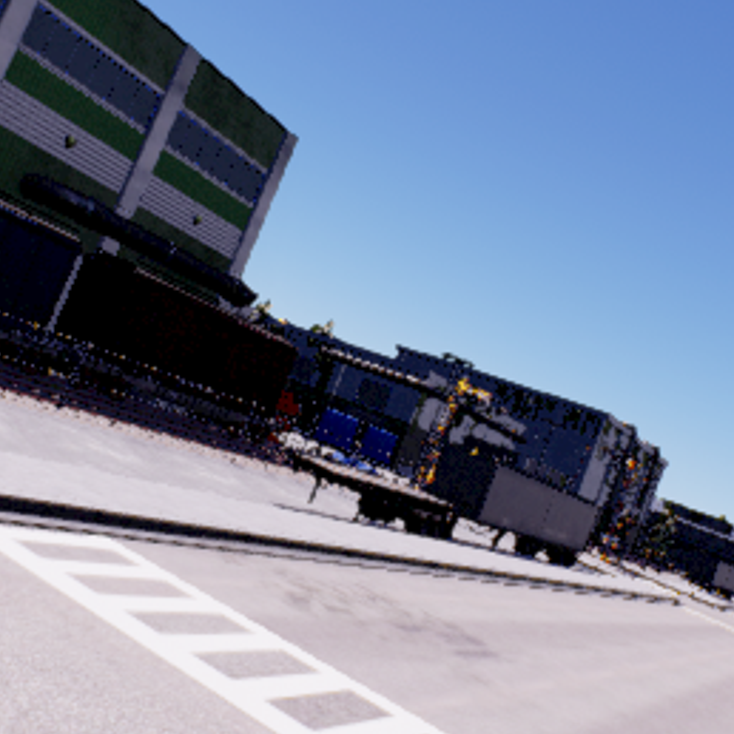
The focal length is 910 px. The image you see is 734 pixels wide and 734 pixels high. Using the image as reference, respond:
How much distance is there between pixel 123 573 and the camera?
12.0 metres

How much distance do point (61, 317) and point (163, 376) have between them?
4427 millimetres

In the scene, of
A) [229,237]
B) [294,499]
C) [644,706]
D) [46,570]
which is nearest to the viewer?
[46,570]

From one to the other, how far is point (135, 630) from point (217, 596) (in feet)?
9.78

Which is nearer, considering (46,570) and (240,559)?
(46,570)

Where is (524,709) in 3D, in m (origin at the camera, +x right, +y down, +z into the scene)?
(2.26, 4.89, 13.49)

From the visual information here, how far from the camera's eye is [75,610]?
9.76 metres

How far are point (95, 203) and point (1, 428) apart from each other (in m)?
15.7

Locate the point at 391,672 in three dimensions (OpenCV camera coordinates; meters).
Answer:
(0.31, 4.06, 12.50)

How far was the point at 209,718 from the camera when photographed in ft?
27.2

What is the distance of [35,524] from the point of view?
41.0ft

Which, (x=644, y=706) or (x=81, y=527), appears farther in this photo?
(x=644, y=706)

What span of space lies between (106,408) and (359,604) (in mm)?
17389

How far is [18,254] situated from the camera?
92.7ft

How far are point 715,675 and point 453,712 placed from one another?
1858 cm

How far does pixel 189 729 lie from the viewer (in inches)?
310

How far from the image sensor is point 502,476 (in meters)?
39.4

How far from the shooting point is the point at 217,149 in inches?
1628

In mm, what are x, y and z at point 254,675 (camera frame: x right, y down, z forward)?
(-1220, 3295, 10024)

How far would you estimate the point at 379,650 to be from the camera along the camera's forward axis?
1354 centimetres

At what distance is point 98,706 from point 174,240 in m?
34.8

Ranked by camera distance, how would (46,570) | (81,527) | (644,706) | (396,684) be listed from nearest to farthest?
1. (46,570)
2. (396,684)
3. (81,527)
4. (644,706)
